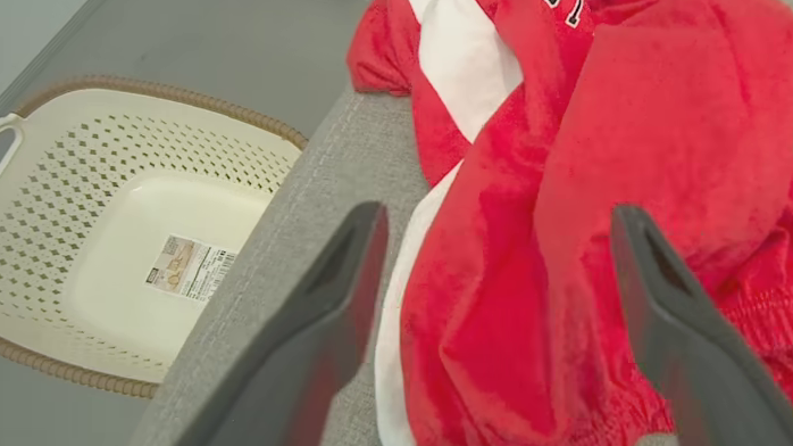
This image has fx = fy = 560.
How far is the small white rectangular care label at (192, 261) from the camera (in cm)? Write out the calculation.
True span ≈ 5.9 cm
Opposite edges: (181, 295), (199, 242)
Span in the image = √((199 - 181)² + (295 - 242)²) = 56 px
Distance = focal length · true span / span in the image = 560 · 5.9 / 56 = 59.0 cm
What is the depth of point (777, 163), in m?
0.161
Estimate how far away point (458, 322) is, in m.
0.168
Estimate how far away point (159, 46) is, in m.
0.717
